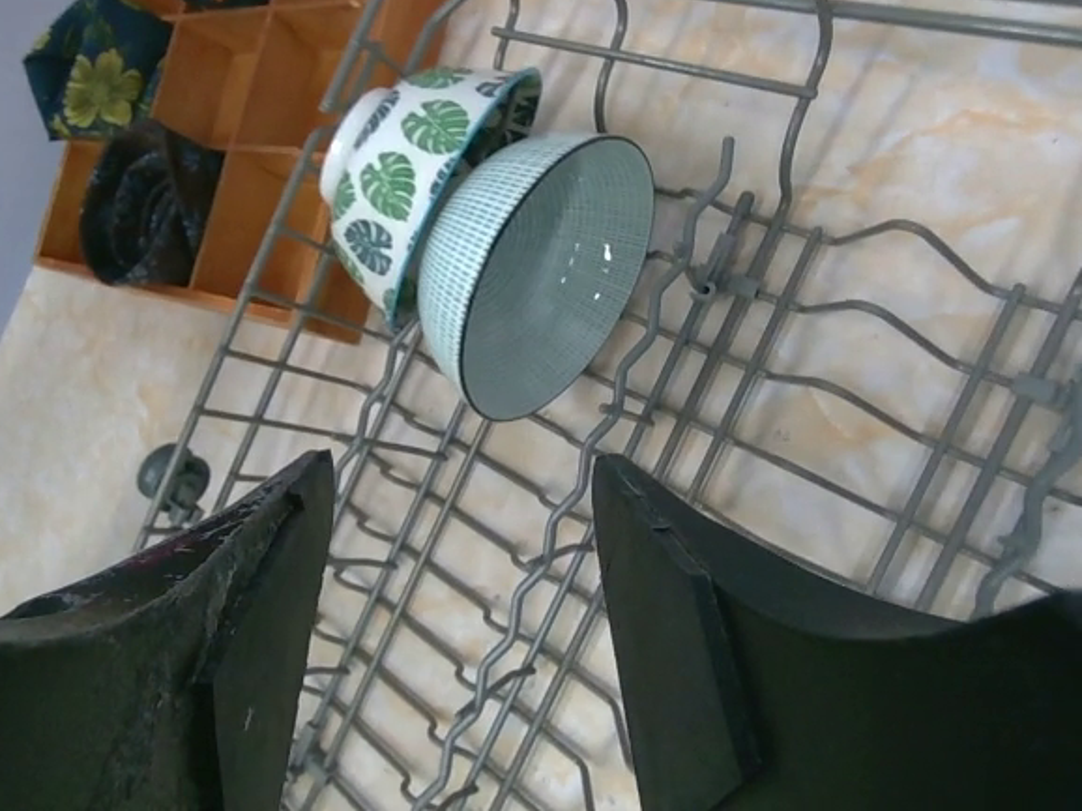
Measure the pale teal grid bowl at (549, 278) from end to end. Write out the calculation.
Actual size ≈ 10.1 cm
Opposite edges: (460, 392), (600, 135)
Size in the image = √((600 - 460)² + (392 - 135)²) = 293 px
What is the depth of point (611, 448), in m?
0.318
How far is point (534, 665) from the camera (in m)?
0.318
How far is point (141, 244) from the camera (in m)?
0.444
